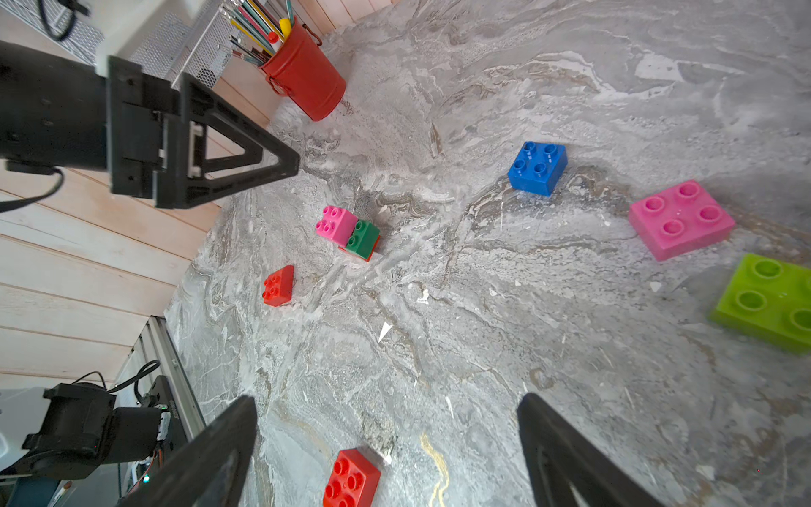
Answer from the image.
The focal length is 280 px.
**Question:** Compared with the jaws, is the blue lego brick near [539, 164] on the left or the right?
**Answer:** right

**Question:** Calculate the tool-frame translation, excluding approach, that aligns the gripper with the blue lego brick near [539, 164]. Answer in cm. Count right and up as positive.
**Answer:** (11.4, 4.5)

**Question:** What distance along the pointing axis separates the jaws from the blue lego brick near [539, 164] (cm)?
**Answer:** 16.3

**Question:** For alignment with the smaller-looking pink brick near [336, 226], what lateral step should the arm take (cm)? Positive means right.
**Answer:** -5.6

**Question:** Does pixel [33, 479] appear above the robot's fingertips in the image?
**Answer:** no

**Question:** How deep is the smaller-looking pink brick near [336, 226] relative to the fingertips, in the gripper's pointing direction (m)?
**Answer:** 0.200

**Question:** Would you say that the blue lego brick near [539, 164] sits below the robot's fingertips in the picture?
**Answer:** no

